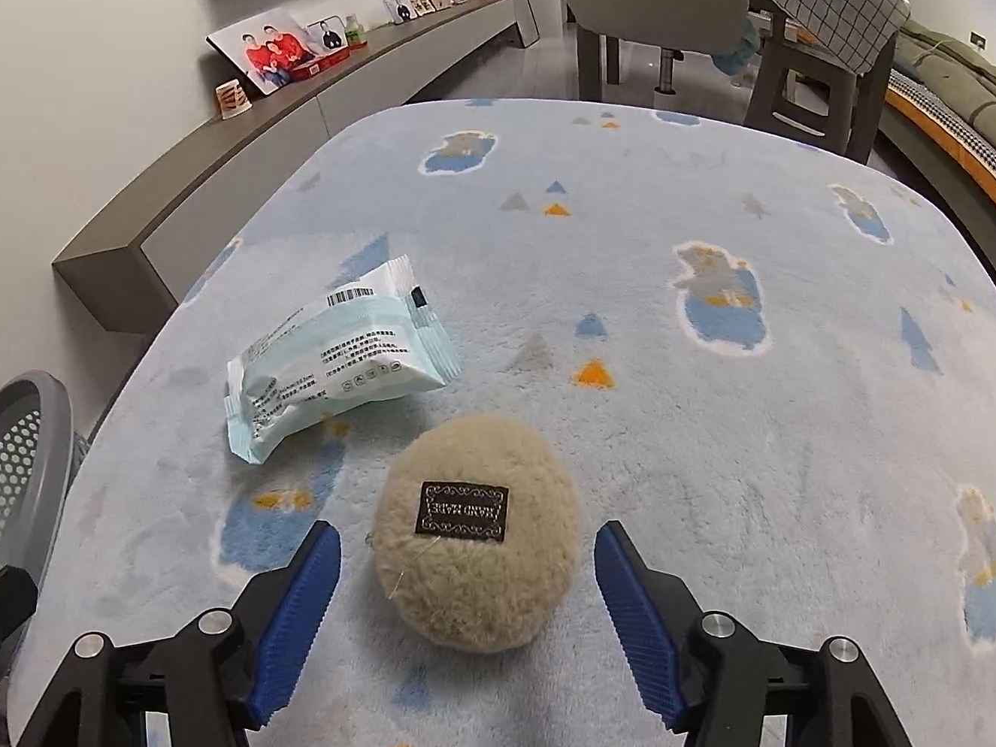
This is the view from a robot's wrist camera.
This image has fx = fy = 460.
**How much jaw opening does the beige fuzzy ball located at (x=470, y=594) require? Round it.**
6 cm

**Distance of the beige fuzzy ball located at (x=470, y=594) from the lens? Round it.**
12 cm

